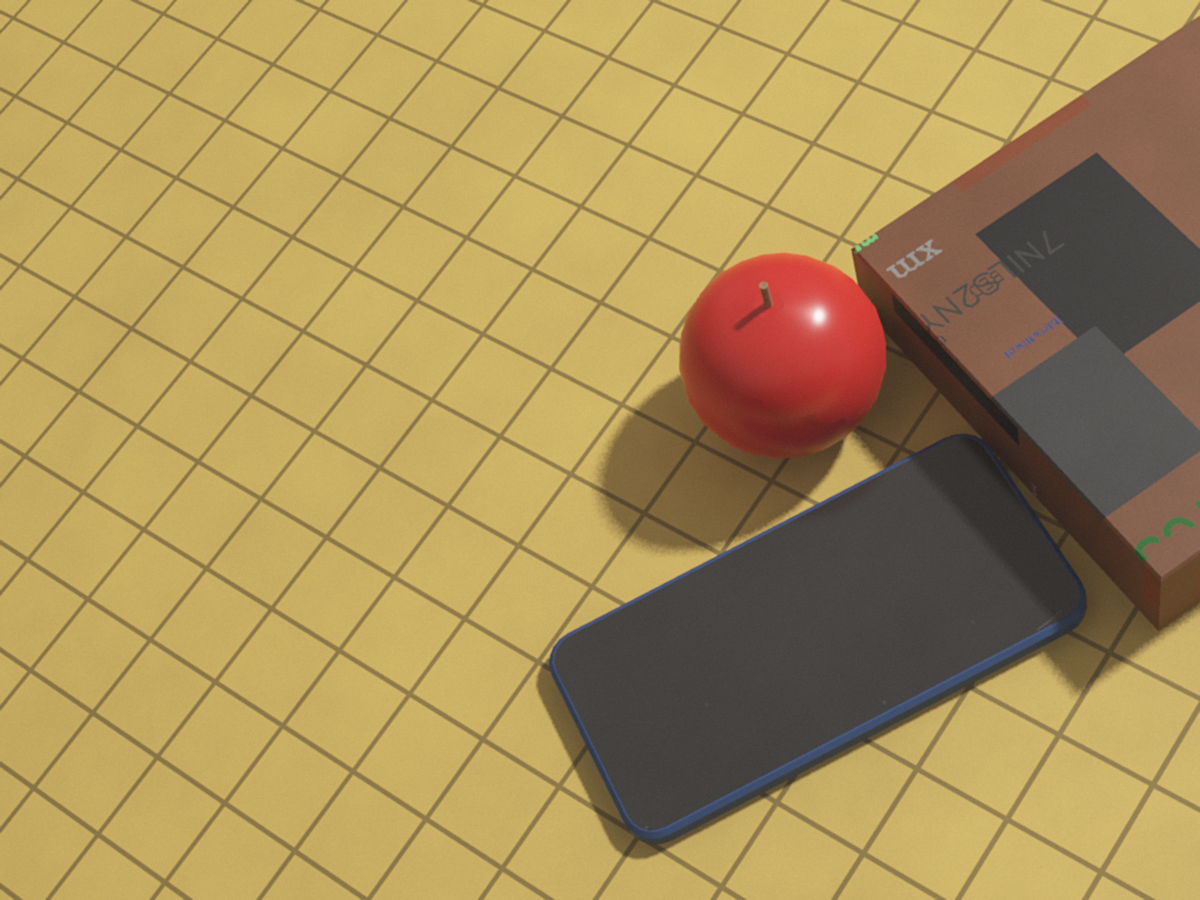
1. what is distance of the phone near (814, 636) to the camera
23.5 in
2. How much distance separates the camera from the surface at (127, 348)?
28.0 in
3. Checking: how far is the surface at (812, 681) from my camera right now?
23.2 in
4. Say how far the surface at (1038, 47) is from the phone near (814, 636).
9.0 in
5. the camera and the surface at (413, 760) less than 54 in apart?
yes
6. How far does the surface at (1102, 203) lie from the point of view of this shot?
24.2 in
